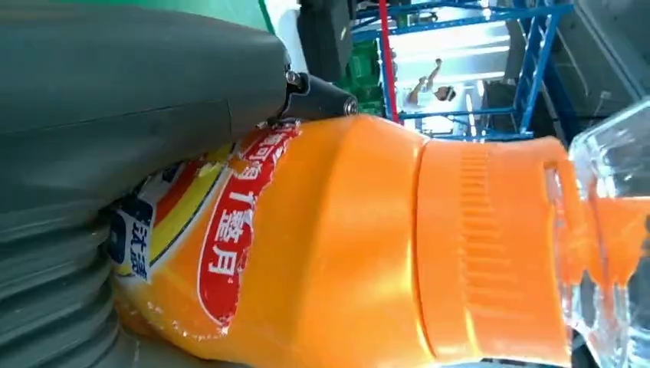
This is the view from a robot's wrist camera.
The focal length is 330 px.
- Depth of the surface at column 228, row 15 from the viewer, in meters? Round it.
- 0.55 m
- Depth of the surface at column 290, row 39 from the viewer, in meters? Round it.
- 0.82 m
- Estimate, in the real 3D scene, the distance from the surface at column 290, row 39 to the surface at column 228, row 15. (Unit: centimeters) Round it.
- 29 cm
